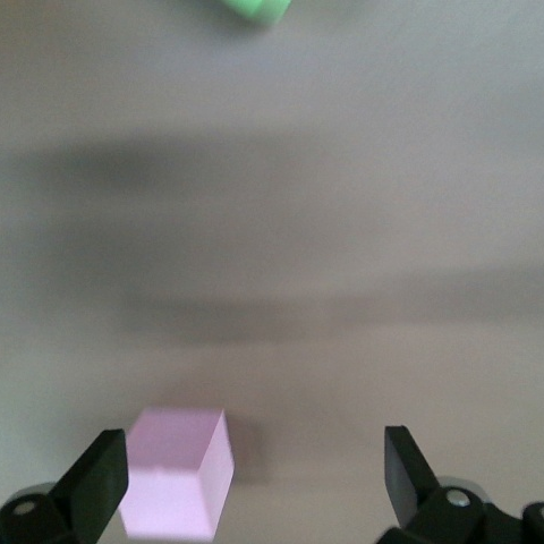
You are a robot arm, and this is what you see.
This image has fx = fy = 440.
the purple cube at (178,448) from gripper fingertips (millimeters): 133
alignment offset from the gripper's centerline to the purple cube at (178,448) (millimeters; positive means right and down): (-56, 62)
